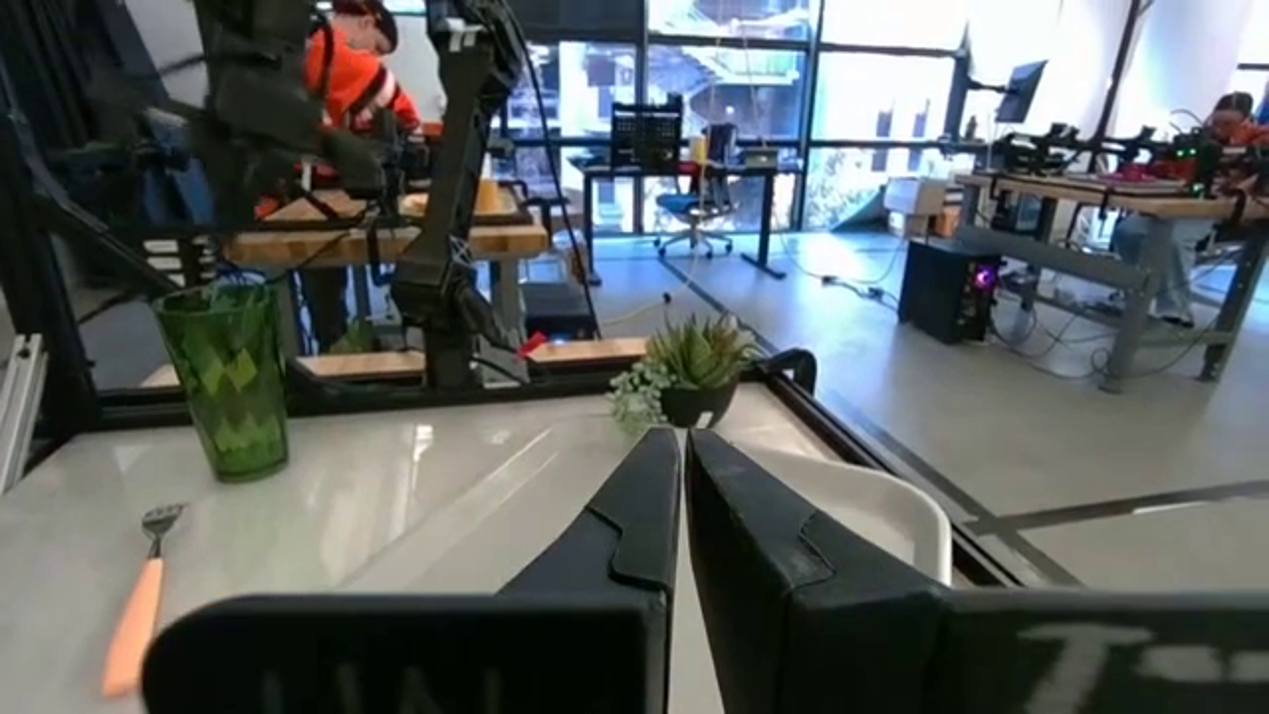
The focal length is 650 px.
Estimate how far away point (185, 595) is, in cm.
42.0
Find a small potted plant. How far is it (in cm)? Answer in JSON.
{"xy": [677, 387], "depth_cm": 61.2}
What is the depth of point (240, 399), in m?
0.532
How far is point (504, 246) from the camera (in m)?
1.655
